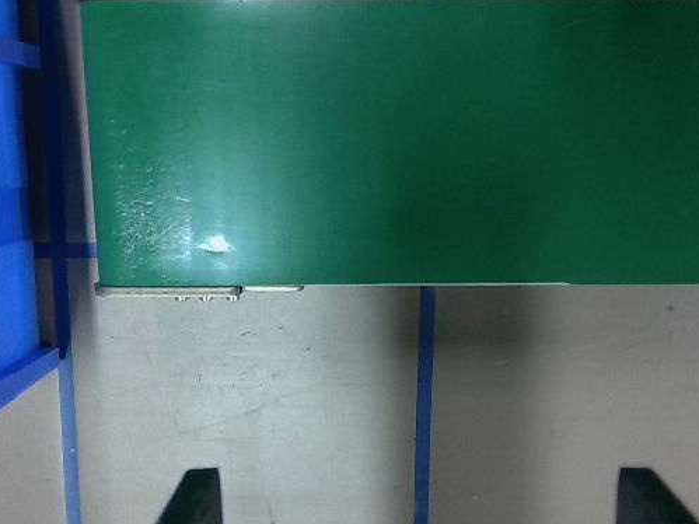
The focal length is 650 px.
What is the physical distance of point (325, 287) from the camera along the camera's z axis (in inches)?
16.84

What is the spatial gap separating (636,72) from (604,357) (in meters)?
0.192

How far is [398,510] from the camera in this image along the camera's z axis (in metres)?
0.454

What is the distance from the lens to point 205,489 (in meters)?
0.136

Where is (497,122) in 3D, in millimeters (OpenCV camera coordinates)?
(79, -74, 340)

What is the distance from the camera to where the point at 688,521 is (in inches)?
4.68

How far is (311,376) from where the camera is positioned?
0.439 metres

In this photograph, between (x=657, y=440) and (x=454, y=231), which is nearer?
(x=454, y=231)

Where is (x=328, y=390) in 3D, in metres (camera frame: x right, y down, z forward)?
(-0.014, 0.086, 0.440)

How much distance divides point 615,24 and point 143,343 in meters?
0.344

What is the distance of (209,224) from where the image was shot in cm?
35.3

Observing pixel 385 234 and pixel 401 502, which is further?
pixel 401 502

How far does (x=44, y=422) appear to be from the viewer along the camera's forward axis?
17.69 inches

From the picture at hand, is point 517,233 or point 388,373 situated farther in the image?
point 388,373

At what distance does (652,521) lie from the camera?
126mm

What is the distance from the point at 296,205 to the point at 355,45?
8.9cm

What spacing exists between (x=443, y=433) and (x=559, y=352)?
3.77 inches

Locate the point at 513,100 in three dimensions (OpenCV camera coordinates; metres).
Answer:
(0.086, -0.085, 0.337)

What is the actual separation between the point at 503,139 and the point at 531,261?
0.068m

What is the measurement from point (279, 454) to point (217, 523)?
31.3 cm

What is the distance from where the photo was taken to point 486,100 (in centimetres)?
33.8
